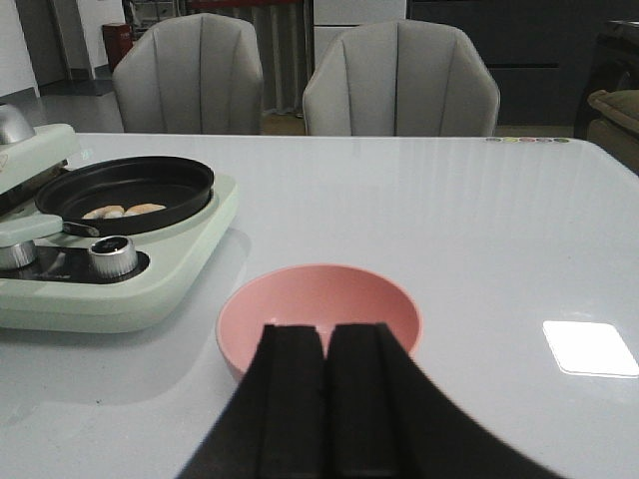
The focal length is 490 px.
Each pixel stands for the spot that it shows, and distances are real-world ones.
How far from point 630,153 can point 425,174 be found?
38.09 inches

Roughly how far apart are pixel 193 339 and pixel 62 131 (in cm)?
29.8

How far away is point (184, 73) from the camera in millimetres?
1582

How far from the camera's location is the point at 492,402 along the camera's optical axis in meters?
0.337

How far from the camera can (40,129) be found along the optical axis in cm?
52.9

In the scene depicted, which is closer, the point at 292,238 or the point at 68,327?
the point at 68,327

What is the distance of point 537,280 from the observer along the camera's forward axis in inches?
18.64

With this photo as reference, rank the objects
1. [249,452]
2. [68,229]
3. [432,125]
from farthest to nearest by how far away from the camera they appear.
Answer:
[432,125], [68,229], [249,452]

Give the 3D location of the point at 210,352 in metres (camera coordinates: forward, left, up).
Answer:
(0.385, 0.083, -0.097)

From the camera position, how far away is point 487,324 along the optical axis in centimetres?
41.3

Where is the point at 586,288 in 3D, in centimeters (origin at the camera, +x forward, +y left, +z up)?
(46.1, -25.1, -5.7)

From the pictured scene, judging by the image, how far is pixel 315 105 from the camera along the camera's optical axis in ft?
4.069

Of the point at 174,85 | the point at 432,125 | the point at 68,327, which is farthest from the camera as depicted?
the point at 174,85

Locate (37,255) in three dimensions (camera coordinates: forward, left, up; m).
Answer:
(0.400, 0.225, -0.022)

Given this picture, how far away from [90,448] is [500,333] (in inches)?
12.18

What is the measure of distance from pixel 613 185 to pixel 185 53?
130.2 cm

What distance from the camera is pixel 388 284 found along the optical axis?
0.366m

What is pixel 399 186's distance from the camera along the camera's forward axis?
0.705 m

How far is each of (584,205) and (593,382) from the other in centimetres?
34.1

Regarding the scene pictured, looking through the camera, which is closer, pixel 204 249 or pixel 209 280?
pixel 204 249

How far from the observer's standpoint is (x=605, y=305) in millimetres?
436

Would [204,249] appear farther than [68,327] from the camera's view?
Yes

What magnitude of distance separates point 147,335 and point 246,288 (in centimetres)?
11.0
